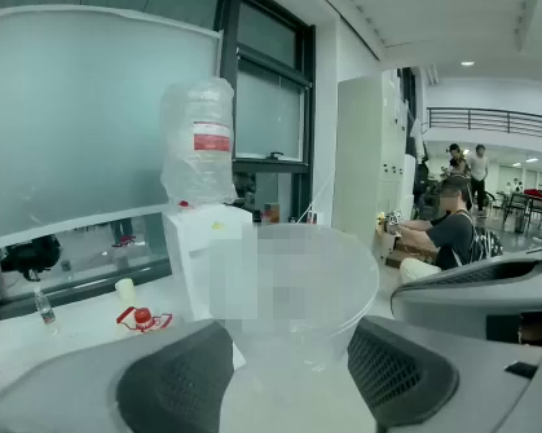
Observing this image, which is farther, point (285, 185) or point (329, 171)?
point (285, 185)

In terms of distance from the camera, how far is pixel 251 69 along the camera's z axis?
131.2 centimetres

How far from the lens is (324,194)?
176.8cm

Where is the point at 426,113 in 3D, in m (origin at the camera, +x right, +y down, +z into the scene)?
(5.345, -3.735, 5.181)

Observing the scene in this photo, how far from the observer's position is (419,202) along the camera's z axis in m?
2.656

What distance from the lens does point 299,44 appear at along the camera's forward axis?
1.585 m

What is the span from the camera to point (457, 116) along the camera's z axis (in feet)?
14.556

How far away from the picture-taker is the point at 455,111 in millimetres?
4430

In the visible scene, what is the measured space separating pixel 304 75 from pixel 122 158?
1638mm

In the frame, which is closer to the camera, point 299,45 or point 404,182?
point 299,45

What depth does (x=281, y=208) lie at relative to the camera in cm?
219.4

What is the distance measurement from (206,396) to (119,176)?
120.6cm

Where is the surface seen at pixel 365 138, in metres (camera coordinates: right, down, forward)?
(0.760, -0.645, 1.428)

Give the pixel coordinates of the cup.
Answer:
(330,281)

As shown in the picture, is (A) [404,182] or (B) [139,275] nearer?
(B) [139,275]

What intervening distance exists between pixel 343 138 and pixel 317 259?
1.737 m

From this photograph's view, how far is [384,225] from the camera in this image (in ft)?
4.684

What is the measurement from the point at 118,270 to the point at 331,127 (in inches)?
77.64
